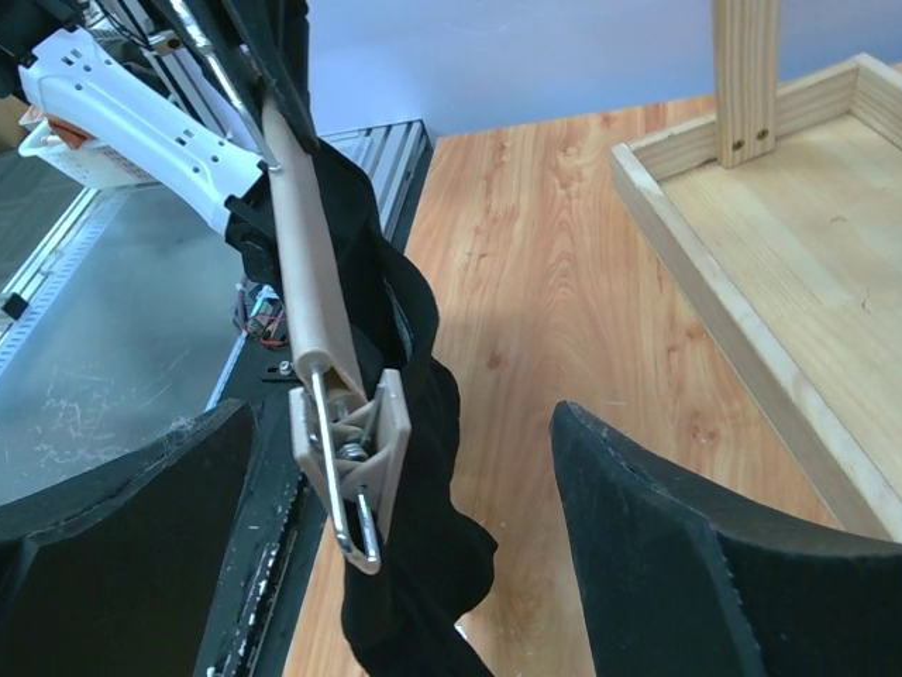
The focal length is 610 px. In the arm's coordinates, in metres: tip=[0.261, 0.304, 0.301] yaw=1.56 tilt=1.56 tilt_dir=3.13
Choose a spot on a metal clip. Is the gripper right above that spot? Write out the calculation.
Metal clip: at (350, 447)
Going straight down, the gripper lands at: (401, 414)
Gap right in the picture: about -0.014 m
Gap up in the picture: about -0.005 m
Picture right, in the arm's axes = (cos(yaw), sin(yaw)) = (cos(1.56), sin(1.56)) = (0.011, 1.000)
Picture up, in the arm's axes = (-sin(yaw), cos(yaw)) = (-1.000, 0.011)
Move = gap right * picture right + gap up * picture up = -0.014 * (0.011, 1.000) + (-0.005) * (-1.000, 0.011) = (0.005, -0.014) m
New position = tip + move = (0.261, 0.304) + (0.005, -0.014) = (0.266, 0.290) m
Length of the move = sqrt(0.005^2 + (-0.014)^2) = 0.015 m
Lined up (within 0.02 m)? 0.015 < 0.02, so yes
